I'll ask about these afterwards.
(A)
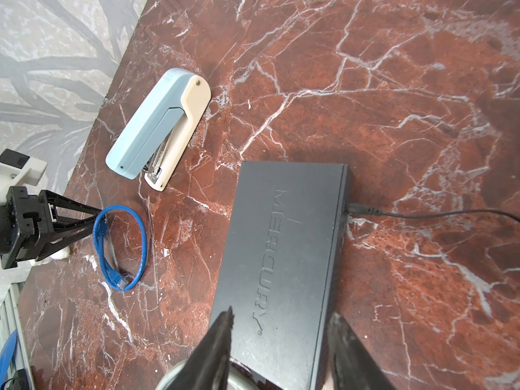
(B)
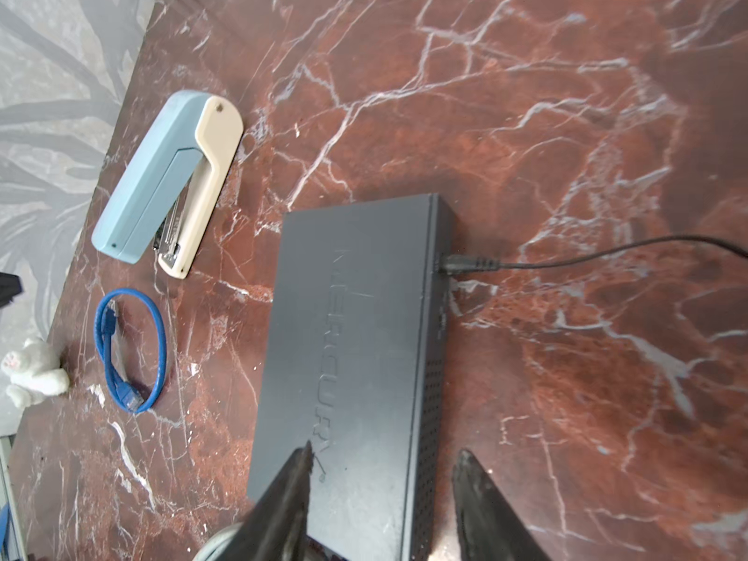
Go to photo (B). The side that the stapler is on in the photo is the left.
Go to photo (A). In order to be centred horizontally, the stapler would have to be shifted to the right.
